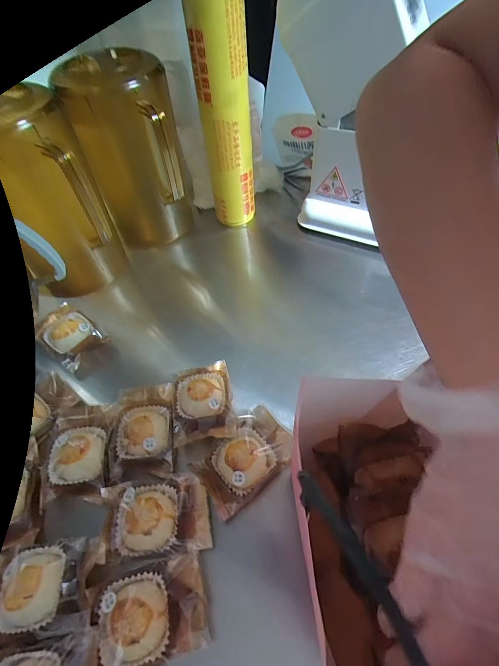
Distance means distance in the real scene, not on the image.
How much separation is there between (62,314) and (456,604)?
0.614m

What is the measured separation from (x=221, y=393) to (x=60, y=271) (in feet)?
0.999

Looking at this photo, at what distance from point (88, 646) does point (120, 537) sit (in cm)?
8.5

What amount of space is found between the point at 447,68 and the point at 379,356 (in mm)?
392

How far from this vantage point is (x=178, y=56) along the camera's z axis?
77.6cm

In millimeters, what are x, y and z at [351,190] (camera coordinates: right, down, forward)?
(197, -276, 633)

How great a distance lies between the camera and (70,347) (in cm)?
51.9

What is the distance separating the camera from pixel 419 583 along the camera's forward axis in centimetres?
14.2

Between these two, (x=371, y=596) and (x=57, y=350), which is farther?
(x=57, y=350)

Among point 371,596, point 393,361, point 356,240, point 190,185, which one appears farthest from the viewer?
point 190,185

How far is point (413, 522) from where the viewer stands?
14.9cm

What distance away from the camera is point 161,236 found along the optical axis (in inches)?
28.83

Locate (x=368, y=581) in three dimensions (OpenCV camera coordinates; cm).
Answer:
(8.7, 18.1, 23.8)

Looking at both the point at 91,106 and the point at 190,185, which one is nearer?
the point at 91,106

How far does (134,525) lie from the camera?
345 mm

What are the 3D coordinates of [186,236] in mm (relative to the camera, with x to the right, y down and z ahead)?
(-143, -218, 737)

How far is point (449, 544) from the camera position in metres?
0.135

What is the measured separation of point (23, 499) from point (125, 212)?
1.877ft

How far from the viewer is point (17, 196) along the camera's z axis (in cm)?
55.7

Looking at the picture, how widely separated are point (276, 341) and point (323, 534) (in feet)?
2.363

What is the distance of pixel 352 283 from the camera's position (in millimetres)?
805

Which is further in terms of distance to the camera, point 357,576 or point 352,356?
point 352,356

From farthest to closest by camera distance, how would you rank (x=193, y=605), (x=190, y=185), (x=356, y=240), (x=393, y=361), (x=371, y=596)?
1. (x=190, y=185)
2. (x=356, y=240)
3. (x=393, y=361)
4. (x=193, y=605)
5. (x=371, y=596)
